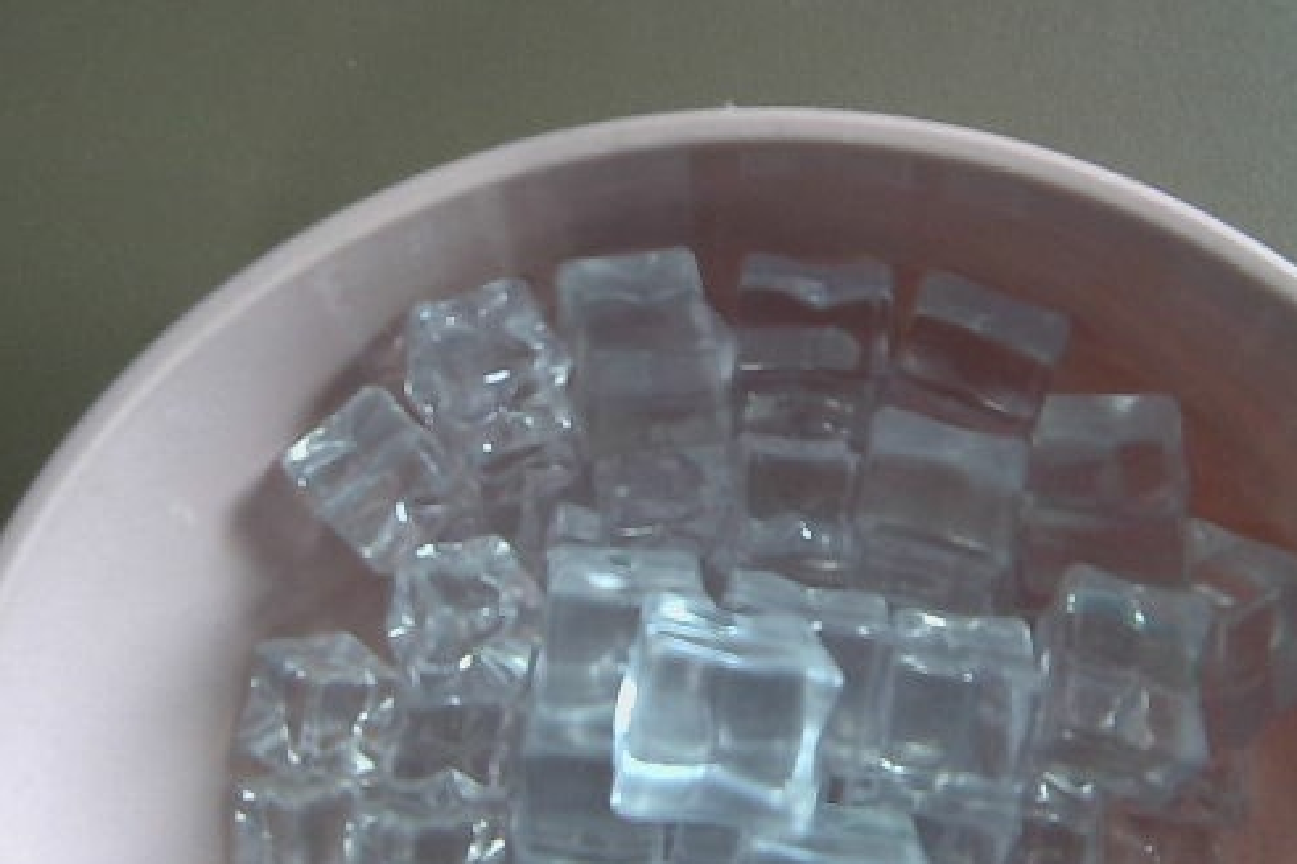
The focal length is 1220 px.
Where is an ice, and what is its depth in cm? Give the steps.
Pixel: (730, 696)
Edge pixels: (704, 819), (745, 614)
Apparent span = √((745 - 704)² + (819 - 614)²) = 209 px
Physical span ≈ 2.8 cm
Depth = focal length · physical span / apparent span = 1220 · 2.8 / 209 = 16.3 cm
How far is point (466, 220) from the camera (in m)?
0.142
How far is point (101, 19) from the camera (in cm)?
23.3
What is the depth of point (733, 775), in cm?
16.6
